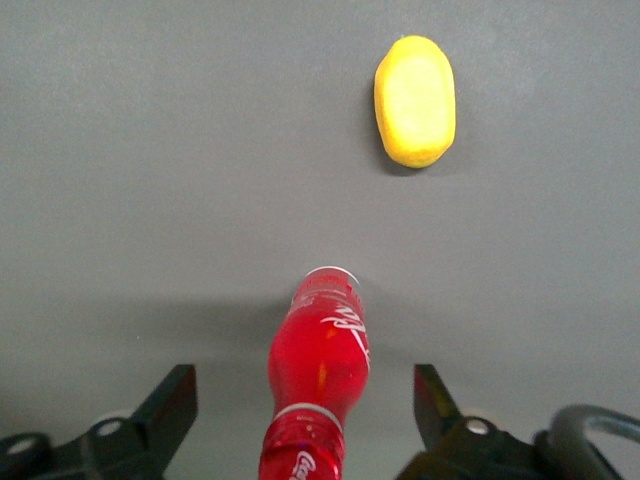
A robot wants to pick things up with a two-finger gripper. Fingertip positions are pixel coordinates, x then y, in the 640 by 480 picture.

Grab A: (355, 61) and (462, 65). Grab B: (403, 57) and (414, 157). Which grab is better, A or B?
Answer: A

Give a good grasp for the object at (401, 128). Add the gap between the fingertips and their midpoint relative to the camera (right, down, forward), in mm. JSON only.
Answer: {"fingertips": [[358, 113], [460, 103]], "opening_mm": 71, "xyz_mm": [59, -92, 269]}

